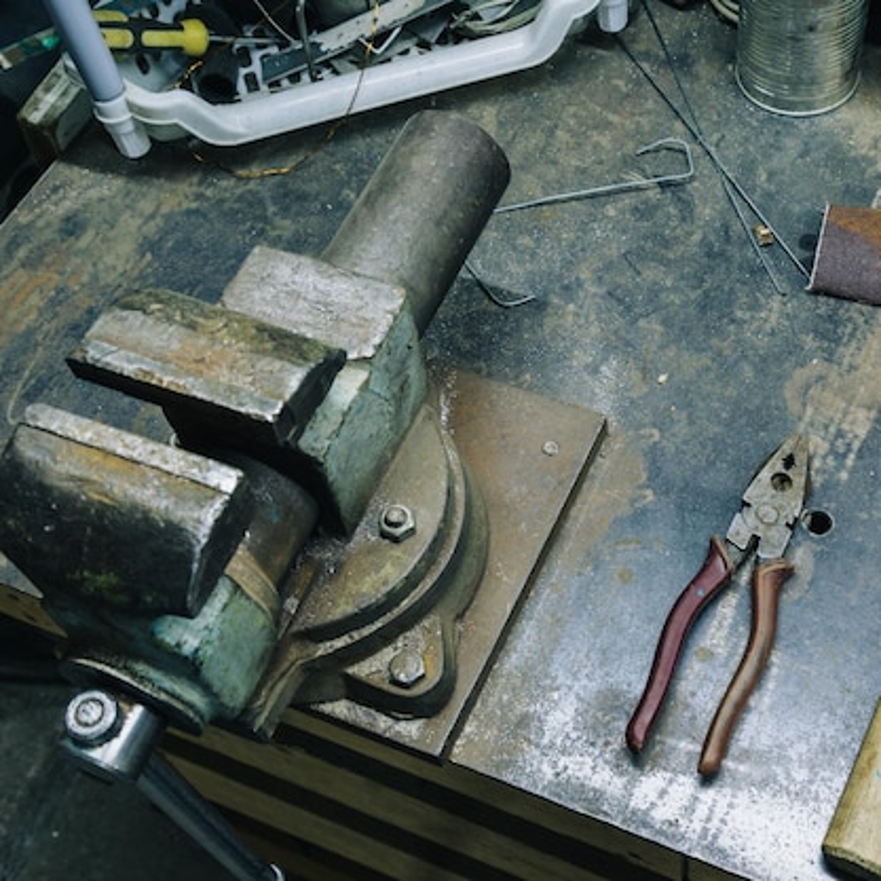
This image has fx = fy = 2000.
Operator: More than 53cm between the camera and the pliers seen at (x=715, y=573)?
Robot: yes
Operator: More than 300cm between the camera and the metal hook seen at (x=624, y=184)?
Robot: no
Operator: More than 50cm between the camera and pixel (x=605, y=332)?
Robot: yes
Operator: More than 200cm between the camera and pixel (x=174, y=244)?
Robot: no
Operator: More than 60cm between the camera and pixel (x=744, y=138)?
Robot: yes
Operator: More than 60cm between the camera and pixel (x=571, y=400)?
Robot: yes
